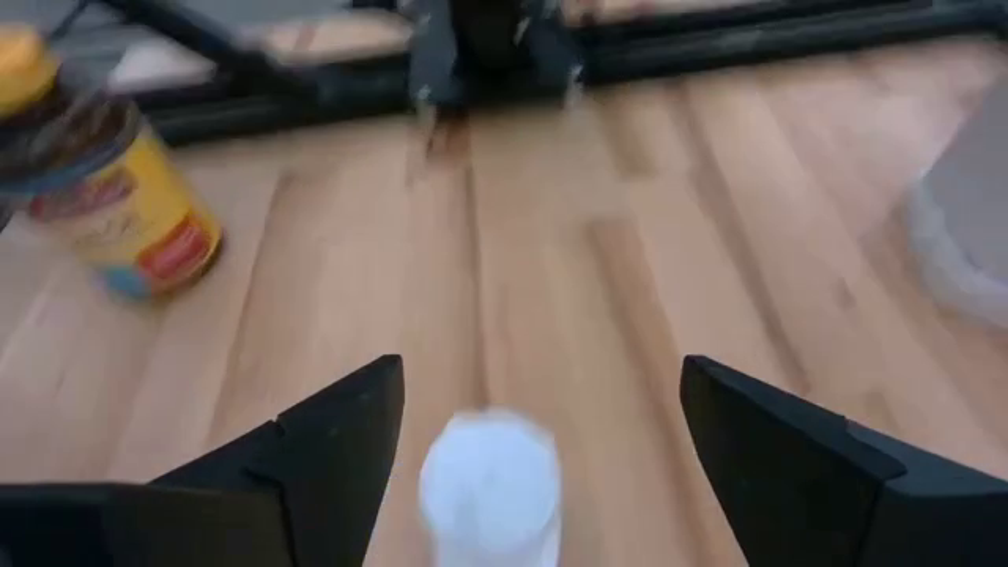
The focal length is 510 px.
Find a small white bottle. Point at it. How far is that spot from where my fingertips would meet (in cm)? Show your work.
Where the fingertips would meet: at (548, 374), depth ~ 10.9 cm
Small white bottle: at (492, 465), depth ~ 14.0 cm
Forward = object depth - fingertip depth = 14.0 - 10.9 = 3.1 cm
Right of the fingertips ~ -1.2 cm
Down from the fingertips ~ 3.1 cm
Total distance = sqrt(forward**2 + right**2 + down**2) = sqrt(3.1**2 + (-1.2)**2 + 3.1**2) = 4.5 cm
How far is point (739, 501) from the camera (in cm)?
8.6
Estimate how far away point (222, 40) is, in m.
0.342
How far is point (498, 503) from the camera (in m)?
0.134
